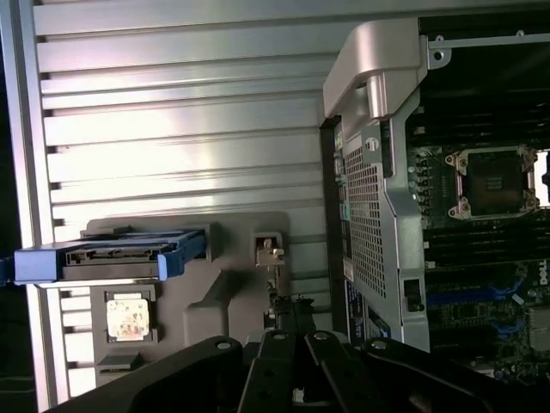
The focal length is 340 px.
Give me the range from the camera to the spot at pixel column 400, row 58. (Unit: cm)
20.1
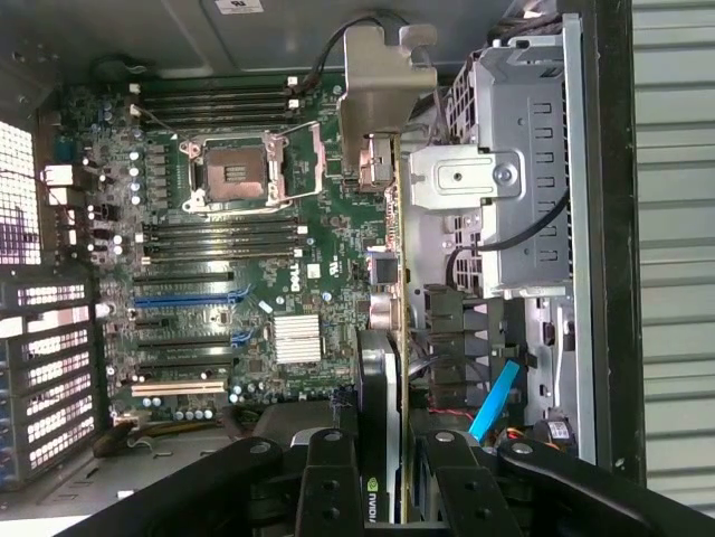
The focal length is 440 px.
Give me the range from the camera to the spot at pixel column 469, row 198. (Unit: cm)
34.0
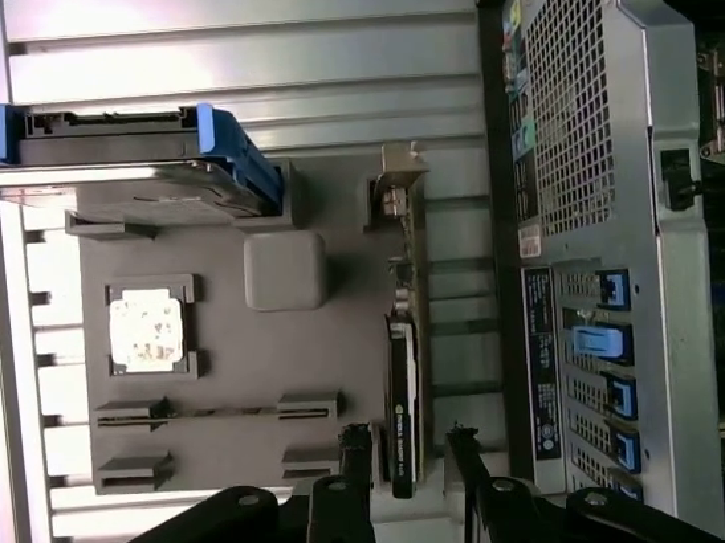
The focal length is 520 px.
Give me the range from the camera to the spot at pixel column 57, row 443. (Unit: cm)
33.9
